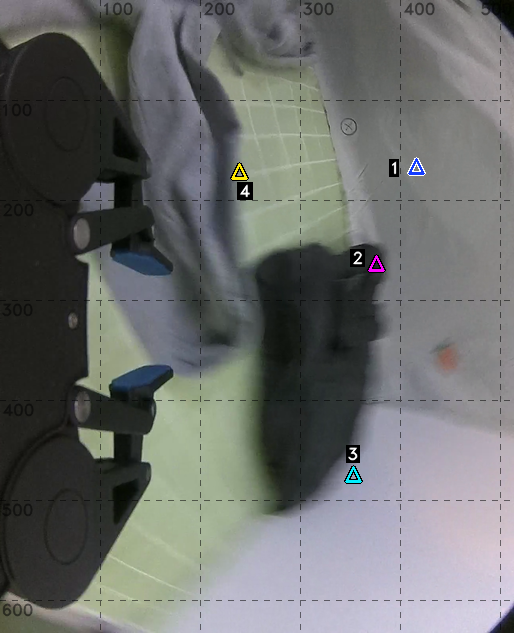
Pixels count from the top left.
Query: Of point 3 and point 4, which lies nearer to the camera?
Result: point 4
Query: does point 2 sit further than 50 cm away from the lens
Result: no
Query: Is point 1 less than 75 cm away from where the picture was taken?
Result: yes
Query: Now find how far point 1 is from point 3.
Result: 49.1 cm
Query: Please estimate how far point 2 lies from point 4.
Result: 21.6 cm
